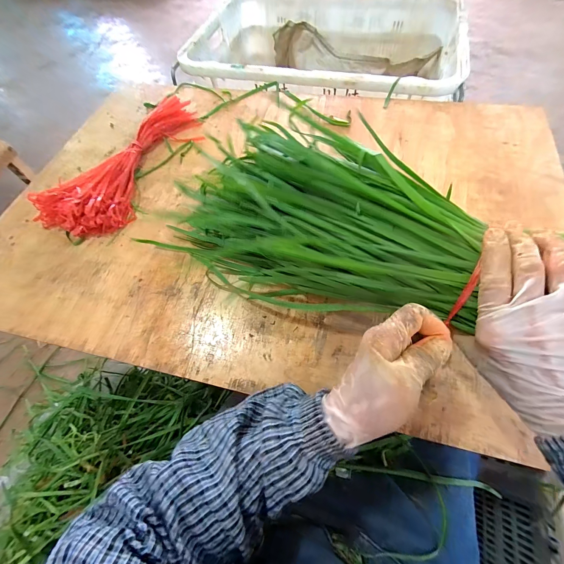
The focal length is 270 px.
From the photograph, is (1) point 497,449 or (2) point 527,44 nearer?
(1) point 497,449

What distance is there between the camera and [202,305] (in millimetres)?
362

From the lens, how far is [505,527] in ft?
1.552

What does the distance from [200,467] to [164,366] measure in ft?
0.471

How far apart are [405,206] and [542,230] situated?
103mm

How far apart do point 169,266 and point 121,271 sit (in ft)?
0.235

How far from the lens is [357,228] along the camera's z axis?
0.260m

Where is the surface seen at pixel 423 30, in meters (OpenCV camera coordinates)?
(0.414, -0.738, 0.781)

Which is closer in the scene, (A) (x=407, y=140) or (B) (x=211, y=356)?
(B) (x=211, y=356)

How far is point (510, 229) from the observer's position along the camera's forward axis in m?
0.213

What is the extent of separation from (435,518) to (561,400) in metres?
0.221

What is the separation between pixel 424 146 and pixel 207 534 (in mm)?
600

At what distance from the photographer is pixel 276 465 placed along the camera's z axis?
7.67 inches

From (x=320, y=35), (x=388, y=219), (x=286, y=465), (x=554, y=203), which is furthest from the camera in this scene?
(x=320, y=35)

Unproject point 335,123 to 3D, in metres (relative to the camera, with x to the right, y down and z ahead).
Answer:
(0.106, -0.313, 0.524)

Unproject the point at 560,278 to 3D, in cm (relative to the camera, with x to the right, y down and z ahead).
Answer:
(19.1, -0.2, 18.2)

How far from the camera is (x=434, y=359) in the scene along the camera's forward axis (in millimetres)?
190

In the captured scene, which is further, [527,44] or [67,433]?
[527,44]

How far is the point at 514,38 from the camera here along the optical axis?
1600 mm

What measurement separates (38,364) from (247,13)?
1.287 m

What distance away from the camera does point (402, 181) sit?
261 millimetres

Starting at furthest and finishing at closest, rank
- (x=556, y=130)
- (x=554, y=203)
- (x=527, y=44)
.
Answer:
(x=527, y=44) > (x=556, y=130) > (x=554, y=203)

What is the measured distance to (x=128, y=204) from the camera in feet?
1.451
